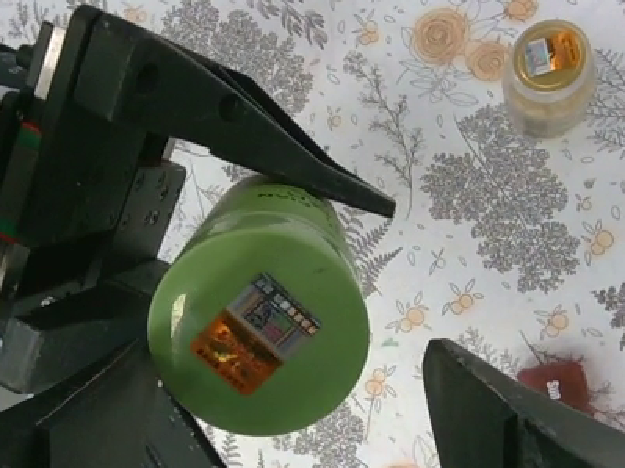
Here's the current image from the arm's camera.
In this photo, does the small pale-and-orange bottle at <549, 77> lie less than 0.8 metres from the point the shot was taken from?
yes
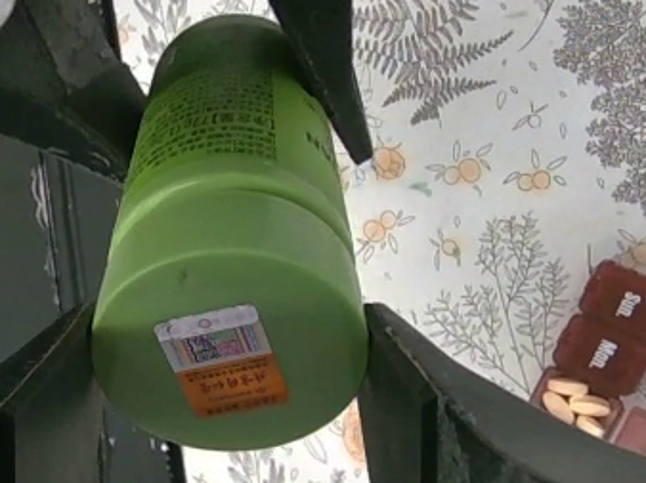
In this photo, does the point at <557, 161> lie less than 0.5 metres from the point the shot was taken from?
yes
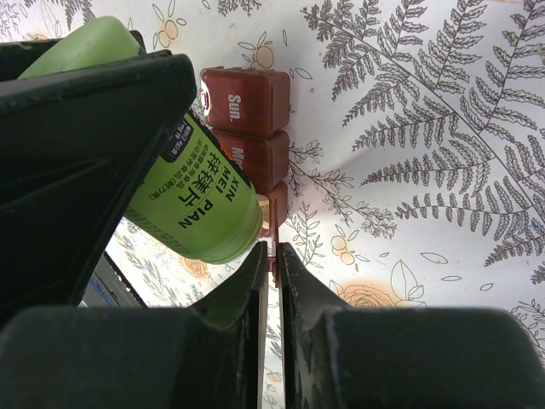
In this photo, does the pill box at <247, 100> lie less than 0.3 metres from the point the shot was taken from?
yes
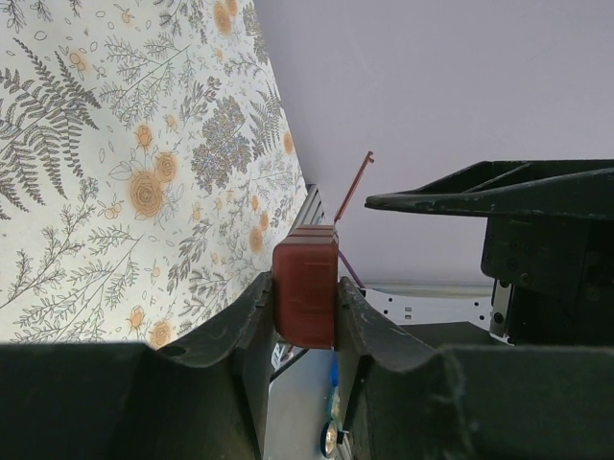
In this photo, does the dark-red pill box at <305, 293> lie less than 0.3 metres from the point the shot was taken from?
yes
